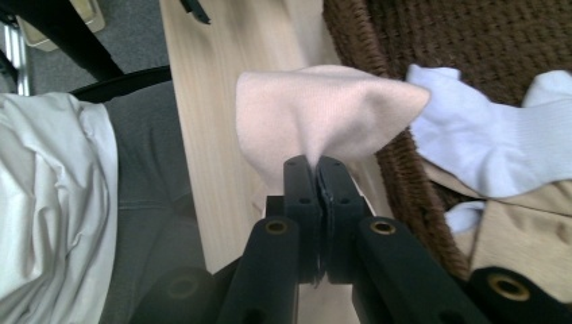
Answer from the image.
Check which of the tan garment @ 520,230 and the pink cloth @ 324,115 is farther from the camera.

the tan garment

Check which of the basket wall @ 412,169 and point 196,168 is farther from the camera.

point 196,168

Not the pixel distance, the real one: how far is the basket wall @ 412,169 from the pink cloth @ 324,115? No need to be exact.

8 cm

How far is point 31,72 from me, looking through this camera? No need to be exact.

122 cm

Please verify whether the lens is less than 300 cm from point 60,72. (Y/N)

Y

